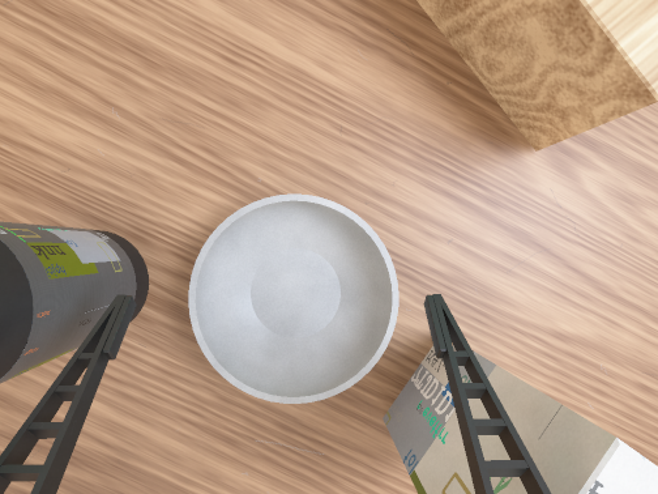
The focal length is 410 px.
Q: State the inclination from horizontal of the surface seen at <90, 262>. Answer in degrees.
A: ~90°
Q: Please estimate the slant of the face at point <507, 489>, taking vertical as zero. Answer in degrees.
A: ~0°
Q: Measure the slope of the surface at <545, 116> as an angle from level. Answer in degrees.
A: ~90°
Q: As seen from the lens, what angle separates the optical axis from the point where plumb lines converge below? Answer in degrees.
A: ~4°
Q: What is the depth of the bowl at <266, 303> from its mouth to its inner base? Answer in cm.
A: ~2.2 centimetres
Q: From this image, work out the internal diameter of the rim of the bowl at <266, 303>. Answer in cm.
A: ~8.2 centimetres
